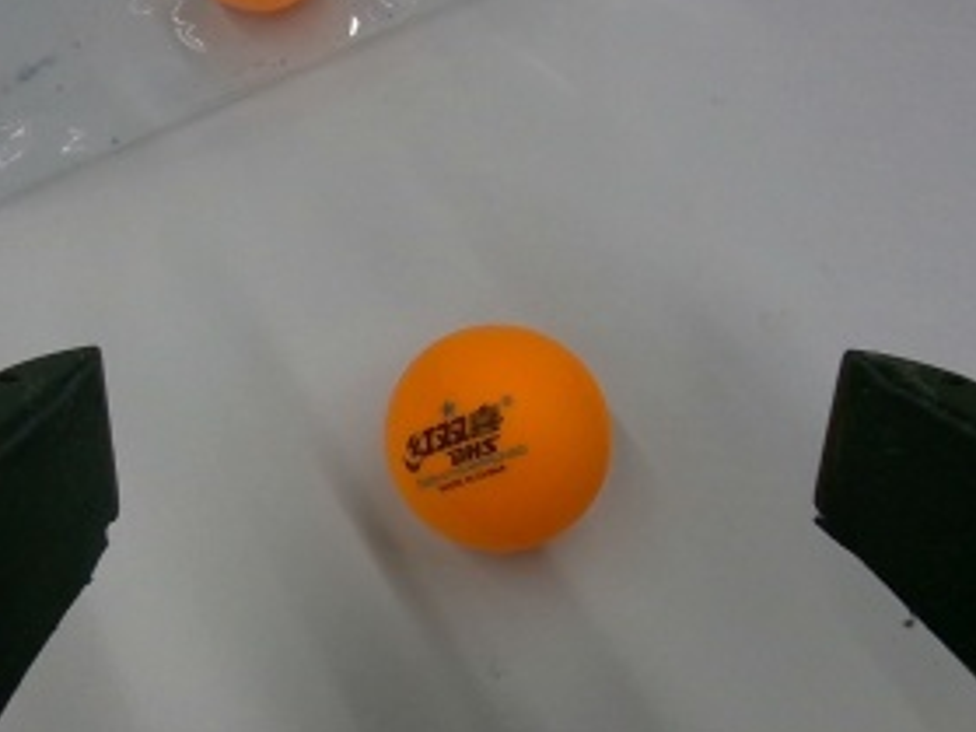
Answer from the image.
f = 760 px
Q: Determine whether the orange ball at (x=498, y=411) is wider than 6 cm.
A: no
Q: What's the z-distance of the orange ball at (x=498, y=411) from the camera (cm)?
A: The depth is 11.8 cm.
